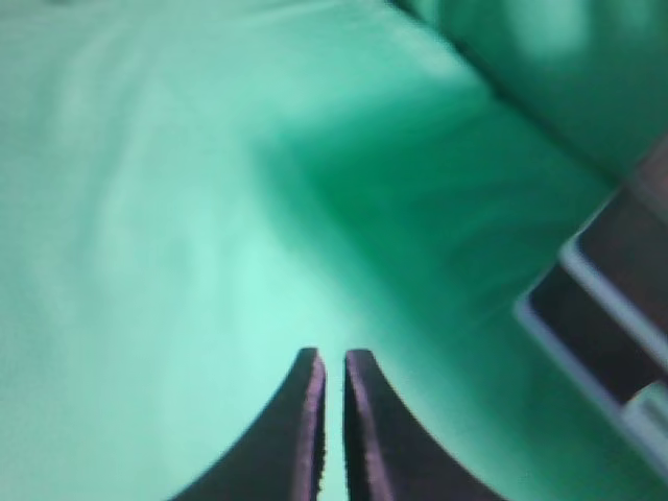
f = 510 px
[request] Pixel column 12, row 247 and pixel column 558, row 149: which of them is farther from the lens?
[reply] pixel column 558, row 149
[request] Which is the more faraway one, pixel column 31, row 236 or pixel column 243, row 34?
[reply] pixel column 243, row 34
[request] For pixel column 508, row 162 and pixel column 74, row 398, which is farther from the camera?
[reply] pixel column 508, row 162
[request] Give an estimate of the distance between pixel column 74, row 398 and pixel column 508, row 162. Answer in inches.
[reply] 19.0 in
